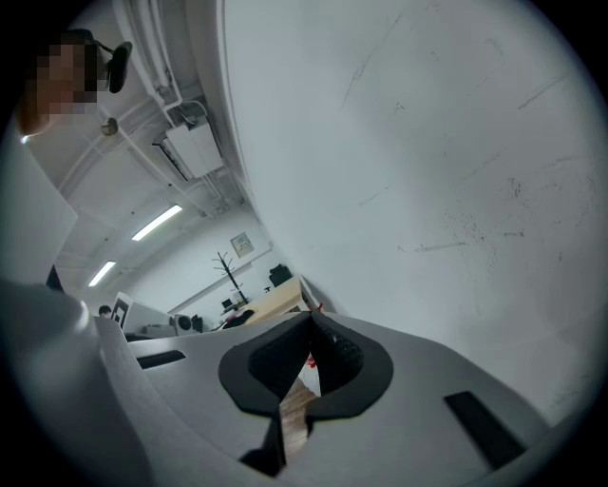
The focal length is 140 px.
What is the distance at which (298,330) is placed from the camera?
8.9cm

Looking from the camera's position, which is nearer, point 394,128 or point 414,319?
point 394,128

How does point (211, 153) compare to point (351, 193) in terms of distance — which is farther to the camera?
point (211, 153)

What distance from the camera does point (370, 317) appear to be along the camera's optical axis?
0.57 metres

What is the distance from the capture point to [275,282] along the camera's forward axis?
2.93m

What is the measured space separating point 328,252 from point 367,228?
31.8cm

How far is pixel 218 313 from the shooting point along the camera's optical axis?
8.597 ft

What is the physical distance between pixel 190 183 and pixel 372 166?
108.25 inches

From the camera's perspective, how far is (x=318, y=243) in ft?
2.25

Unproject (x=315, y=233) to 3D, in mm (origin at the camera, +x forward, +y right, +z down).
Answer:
(652, 32, -25)

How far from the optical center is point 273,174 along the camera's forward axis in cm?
70.9

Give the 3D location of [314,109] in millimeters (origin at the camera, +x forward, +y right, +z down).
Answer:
(250, 13, -280)

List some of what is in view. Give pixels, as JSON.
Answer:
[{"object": "coat stand", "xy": [226, 267]}]

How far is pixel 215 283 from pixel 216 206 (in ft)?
5.52

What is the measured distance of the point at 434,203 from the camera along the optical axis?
161mm

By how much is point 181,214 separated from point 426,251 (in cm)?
355.8

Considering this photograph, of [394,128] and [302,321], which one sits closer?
[302,321]

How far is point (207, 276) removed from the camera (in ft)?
9.11
